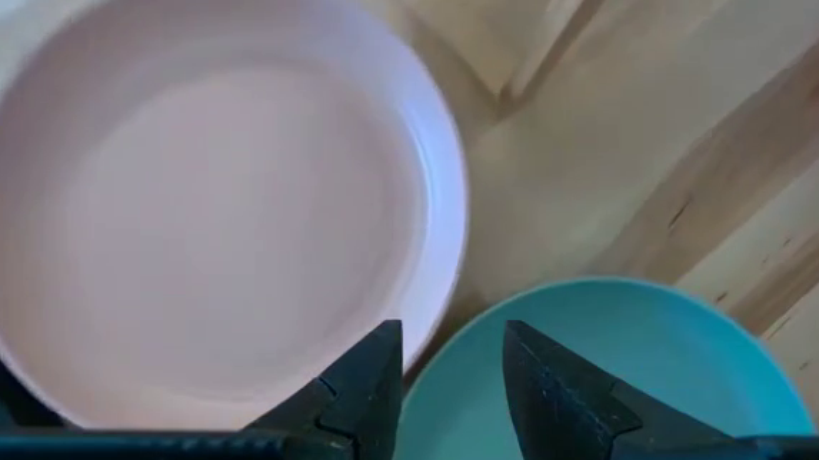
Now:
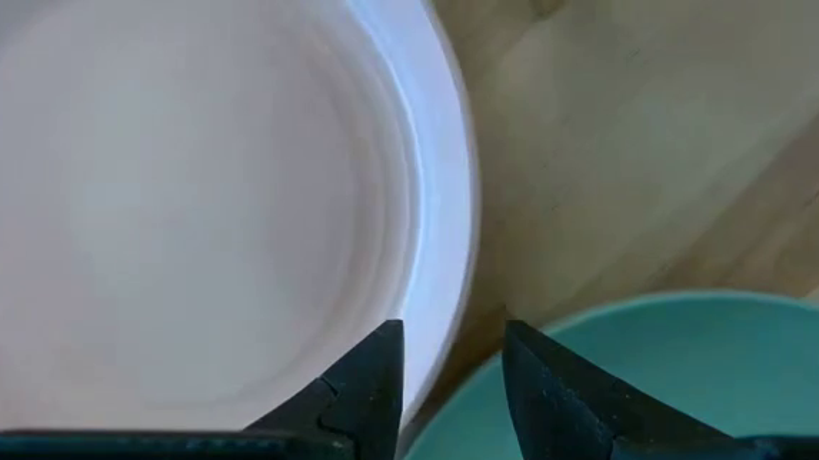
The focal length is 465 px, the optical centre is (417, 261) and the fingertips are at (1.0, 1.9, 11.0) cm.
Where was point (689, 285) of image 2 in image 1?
[602, 272]
